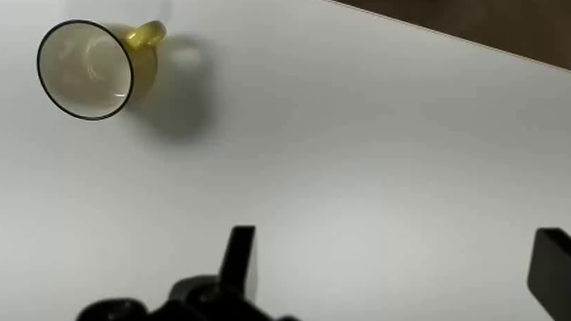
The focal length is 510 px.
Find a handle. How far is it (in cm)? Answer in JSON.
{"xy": [147, 35], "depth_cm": 50.8}
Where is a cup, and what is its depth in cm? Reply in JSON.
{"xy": [98, 60], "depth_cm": 59.0}
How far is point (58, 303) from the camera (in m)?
0.71
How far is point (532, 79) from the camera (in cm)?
56.5
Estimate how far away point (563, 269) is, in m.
0.14
